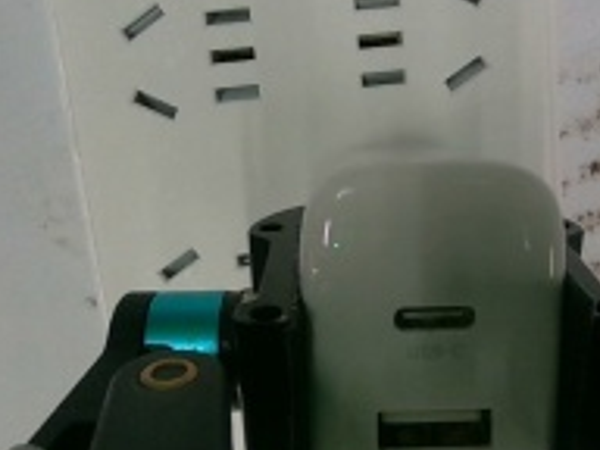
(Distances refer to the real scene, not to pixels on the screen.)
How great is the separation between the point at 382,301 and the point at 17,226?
101 millimetres

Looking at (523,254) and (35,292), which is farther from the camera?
(35,292)

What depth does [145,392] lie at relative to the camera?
71mm

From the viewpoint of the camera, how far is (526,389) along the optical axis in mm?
85

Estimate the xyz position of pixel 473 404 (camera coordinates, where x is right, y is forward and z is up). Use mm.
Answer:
(22, 85, -23)

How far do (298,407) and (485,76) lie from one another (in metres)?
0.067

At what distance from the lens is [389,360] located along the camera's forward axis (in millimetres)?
85

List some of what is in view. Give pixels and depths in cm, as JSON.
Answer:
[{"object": "power strip", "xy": [307, 64], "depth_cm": 11.8}]

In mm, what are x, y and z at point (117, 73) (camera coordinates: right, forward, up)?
(-31, 120, 26)

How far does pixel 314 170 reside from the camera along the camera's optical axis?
0.396 ft

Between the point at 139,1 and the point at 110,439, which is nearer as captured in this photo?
the point at 110,439

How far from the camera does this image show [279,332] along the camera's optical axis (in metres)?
0.079

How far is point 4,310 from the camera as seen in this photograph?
0.157m

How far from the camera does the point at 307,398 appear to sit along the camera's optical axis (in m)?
0.087

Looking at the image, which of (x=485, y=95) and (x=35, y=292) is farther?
(x=35, y=292)

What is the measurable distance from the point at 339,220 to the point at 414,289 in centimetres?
1.3

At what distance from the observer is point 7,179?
0.152m

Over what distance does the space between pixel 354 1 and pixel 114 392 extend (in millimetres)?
77
